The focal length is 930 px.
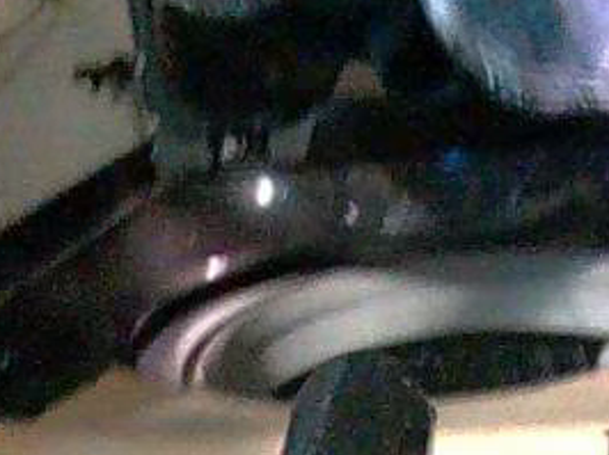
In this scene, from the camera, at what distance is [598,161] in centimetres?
66.5

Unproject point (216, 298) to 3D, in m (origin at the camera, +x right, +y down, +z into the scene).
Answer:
(-0.068, 0.057, 0.756)

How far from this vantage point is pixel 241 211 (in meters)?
0.743

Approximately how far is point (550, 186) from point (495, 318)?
0.178 m

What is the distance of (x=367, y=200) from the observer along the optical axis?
2.470 feet

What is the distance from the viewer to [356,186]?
29.67 inches

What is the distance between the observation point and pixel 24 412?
0.517 m

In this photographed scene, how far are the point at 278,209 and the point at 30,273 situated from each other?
20.5 cm

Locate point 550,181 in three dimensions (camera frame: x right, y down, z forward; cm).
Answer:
(18.5, -3.5, 68.8)

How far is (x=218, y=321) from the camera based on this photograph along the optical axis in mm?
753

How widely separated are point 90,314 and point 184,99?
0.576 ft

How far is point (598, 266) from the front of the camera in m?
0.740

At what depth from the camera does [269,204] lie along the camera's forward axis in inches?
29.41

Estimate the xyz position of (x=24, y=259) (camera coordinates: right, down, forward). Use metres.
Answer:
(-0.178, 0.023, 0.632)

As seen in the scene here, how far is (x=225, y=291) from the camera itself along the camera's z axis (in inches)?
29.95
